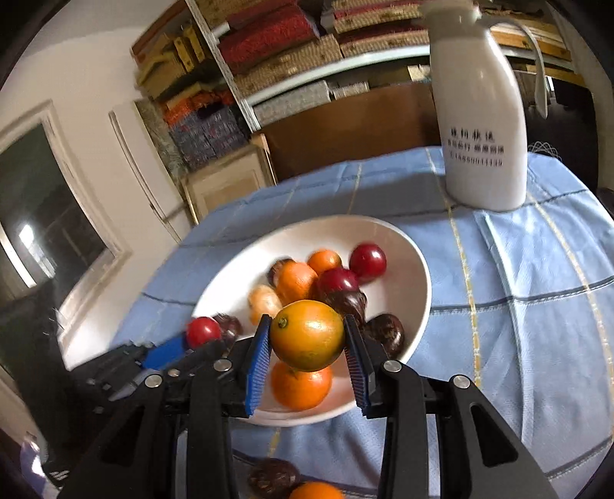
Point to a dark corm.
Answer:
(273,478)

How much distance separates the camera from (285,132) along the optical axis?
102.9cm

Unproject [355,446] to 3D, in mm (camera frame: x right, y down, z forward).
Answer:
(34, 134, 131)

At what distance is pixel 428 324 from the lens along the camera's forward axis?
0.185 meters

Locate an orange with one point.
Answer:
(317, 491)

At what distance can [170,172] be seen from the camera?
1.271 m

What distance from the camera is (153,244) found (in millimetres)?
1193

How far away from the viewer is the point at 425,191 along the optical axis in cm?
33.7

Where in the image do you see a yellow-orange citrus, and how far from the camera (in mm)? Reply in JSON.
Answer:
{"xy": [307, 335], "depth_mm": 99}

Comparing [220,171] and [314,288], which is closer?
[314,288]

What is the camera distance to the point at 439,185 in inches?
13.16

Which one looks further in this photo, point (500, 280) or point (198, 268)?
point (198, 268)

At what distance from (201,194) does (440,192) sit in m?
1.344

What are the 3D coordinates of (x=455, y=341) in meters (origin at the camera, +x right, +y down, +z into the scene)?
(0.122, 0.067, 0.161)

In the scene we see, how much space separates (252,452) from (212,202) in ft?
4.506

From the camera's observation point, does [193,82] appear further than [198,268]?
Yes

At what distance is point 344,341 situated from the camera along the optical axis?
0.108m

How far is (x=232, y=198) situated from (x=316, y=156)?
1.728 feet

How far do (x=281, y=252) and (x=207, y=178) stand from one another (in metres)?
1.176

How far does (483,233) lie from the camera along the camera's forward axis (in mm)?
226
